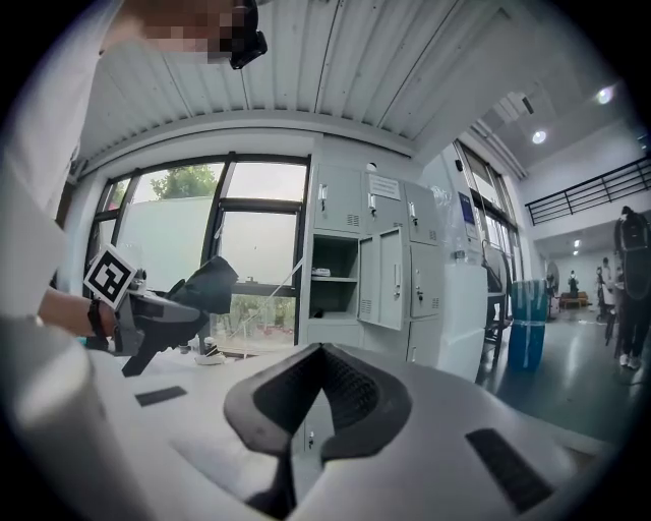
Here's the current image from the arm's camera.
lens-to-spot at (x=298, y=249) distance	1.41m
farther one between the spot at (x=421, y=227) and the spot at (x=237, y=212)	The spot at (x=237, y=212)
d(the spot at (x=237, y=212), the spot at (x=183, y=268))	0.79m
